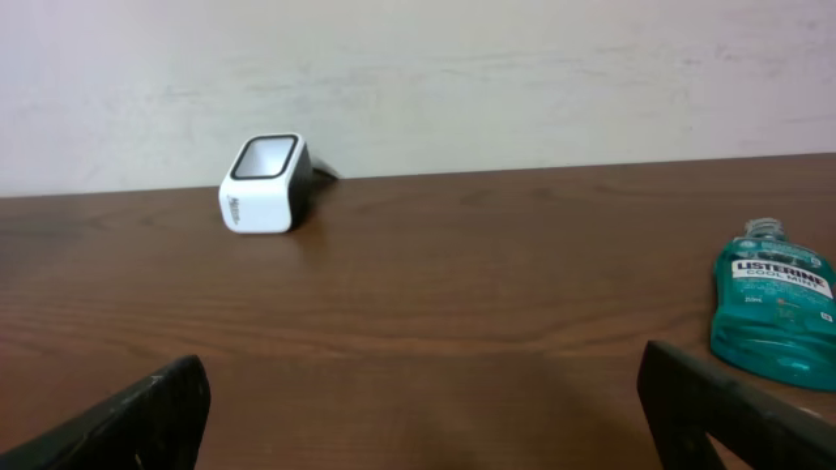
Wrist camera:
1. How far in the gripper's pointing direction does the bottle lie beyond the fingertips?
15.7 cm
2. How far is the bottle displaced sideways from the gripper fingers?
right by 23.7 cm
